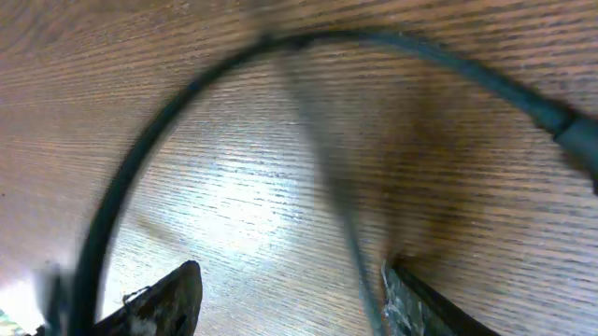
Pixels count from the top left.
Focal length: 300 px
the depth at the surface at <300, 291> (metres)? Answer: 0.121 m
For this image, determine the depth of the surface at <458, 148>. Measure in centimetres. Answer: 7.5 cm
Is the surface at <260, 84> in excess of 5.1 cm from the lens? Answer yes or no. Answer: yes
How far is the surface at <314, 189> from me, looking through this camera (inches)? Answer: 4.0 in
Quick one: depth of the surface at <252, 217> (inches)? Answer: 4.8 in
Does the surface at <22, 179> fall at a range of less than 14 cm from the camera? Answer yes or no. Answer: no
